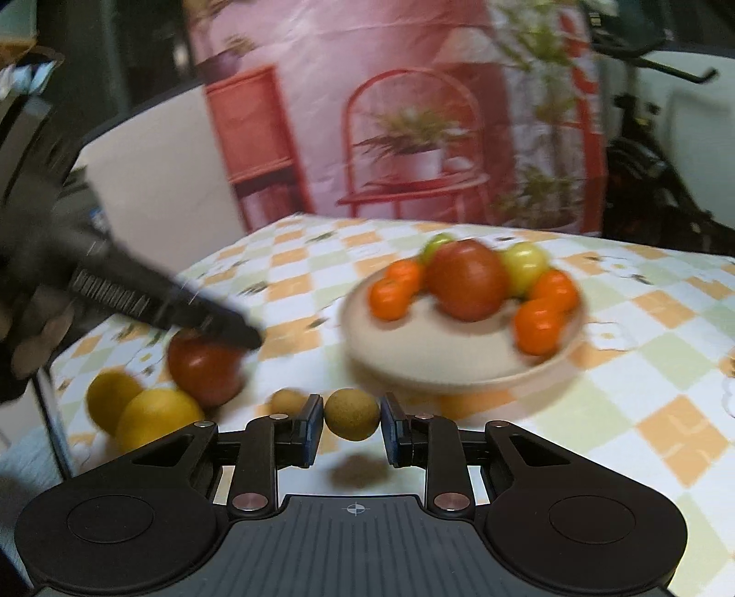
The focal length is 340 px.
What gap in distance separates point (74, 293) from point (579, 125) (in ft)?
4.22

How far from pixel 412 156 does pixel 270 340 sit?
776 millimetres

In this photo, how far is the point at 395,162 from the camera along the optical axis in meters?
0.88

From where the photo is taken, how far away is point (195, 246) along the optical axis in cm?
122.1

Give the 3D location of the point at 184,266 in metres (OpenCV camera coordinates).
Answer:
(-0.676, -0.220, 1.254)

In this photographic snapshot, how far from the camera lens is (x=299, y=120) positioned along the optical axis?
790 mm

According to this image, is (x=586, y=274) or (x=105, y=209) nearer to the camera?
(x=586, y=274)

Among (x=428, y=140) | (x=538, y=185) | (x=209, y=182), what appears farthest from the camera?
(x=209, y=182)

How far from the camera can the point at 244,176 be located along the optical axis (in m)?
0.85

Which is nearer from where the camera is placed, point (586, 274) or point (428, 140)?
point (586, 274)

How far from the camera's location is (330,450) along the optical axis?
0.625 ft

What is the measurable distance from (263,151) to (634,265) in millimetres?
866

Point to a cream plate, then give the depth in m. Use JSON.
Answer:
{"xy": [441, 363], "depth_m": 0.229}

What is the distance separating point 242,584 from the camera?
0.121 feet

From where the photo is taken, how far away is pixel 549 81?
2.439ft

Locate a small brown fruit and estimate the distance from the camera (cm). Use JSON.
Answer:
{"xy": [353, 413], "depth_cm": 13.2}

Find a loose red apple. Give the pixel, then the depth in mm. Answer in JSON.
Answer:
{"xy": [205, 370], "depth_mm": 216}

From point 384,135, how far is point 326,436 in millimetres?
862

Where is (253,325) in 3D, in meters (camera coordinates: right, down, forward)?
(-0.055, 0.003, 0.185)

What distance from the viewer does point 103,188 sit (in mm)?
1038
